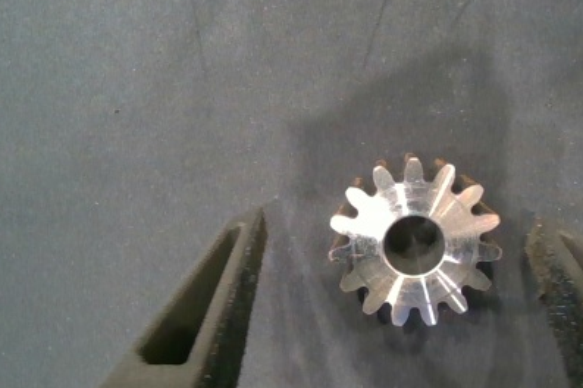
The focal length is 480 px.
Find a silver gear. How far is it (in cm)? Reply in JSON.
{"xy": [413, 250], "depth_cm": 12.9}
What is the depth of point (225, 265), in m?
0.11
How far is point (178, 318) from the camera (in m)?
0.09
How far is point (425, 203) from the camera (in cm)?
11.4
